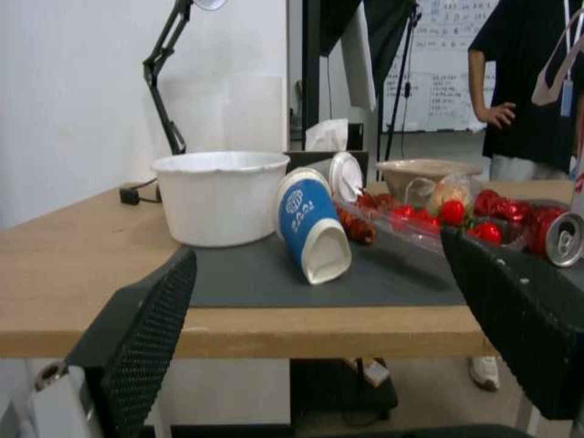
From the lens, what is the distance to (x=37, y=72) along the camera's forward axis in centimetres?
81.9

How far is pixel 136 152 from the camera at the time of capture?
86.9cm

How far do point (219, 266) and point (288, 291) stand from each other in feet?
0.34

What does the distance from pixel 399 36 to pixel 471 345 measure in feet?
4.46

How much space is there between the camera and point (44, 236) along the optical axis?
0.48 m

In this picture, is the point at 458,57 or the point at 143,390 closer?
the point at 143,390

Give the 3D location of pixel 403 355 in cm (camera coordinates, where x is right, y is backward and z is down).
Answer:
(9.9, -26.2, 8.6)

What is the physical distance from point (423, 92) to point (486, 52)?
3.746 feet

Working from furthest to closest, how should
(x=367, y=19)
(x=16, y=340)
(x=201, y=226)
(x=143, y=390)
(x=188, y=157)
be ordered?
(x=367, y=19)
(x=188, y=157)
(x=201, y=226)
(x=16, y=340)
(x=143, y=390)

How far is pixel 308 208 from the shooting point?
13.53 inches

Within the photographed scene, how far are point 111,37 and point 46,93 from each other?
230 millimetres

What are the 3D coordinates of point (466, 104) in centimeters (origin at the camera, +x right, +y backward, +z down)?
(150.9, -253.4, -79.4)

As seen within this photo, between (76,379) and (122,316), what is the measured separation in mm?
16

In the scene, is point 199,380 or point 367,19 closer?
point 199,380

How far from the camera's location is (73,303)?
30.7cm

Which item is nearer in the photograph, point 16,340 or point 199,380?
point 16,340

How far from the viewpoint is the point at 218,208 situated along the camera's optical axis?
40.3 centimetres

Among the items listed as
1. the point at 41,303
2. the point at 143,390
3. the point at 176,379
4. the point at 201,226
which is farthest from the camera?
the point at 176,379

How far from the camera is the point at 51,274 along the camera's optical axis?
363mm

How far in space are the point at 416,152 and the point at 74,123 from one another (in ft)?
9.04

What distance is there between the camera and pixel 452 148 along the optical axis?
2893 mm

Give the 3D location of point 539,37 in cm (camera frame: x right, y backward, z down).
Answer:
(105.6, -124.2, -60.7)

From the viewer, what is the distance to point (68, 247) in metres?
0.45
